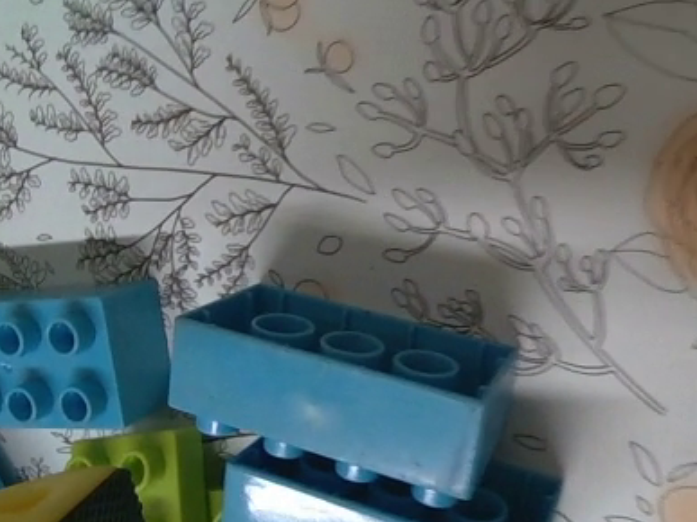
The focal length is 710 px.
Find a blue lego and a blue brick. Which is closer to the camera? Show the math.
Blue lego: at (54, 357), depth ~ 16.2 cm
Blue brick: at (379, 393), depth ~ 12.5 cm
Compare the depths: 12.5 < 16.2
Closer to the camera: blue brick
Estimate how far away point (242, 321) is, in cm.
15.2
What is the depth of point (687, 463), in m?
0.143
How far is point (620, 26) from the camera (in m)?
0.135
